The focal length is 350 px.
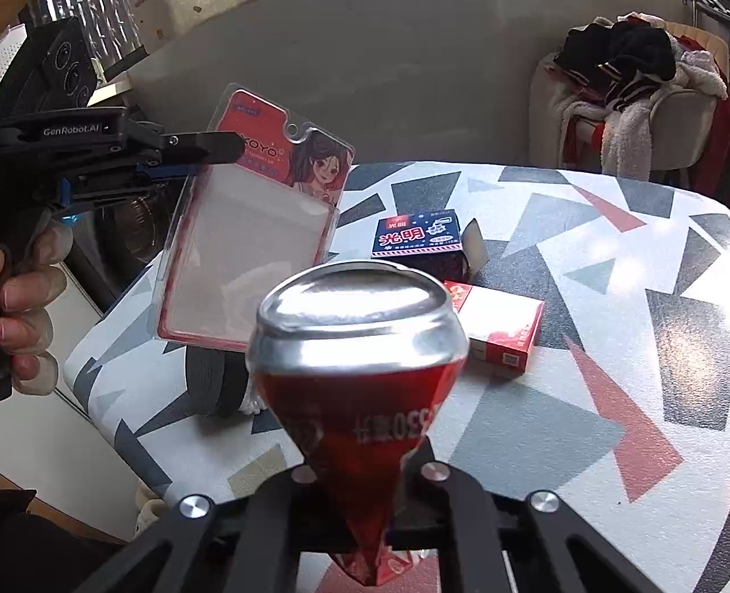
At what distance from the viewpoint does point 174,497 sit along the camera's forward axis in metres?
0.223

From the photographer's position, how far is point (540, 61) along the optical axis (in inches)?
35.57

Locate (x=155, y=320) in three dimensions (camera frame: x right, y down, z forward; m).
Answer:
(-0.117, 0.012, 0.172)

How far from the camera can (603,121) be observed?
0.715m

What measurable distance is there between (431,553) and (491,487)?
5.4 centimetres

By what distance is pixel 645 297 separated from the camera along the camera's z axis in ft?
0.815

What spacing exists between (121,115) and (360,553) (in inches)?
7.14

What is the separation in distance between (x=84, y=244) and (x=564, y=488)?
1018mm

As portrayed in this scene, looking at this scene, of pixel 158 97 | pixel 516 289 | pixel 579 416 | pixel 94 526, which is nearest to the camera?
pixel 579 416

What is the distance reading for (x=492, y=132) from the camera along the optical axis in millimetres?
1130

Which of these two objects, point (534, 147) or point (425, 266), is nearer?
point (425, 266)

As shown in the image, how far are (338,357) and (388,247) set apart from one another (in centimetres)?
26.3

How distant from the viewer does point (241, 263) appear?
198mm

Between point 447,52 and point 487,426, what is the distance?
1.171 m

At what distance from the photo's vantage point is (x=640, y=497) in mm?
139

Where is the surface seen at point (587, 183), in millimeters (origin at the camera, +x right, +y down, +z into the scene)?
(316, -167, 415)

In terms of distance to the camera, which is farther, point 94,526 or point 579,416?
point 94,526

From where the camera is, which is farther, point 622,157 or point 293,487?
point 622,157

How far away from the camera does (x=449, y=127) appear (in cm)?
113.3

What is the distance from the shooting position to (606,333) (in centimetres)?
23.6

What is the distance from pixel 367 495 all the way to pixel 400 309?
0.143 ft

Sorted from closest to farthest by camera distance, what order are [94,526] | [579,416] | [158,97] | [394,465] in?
[394,465] < [579,416] < [94,526] < [158,97]

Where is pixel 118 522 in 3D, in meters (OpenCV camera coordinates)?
(-0.627, 0.557, 0.587)
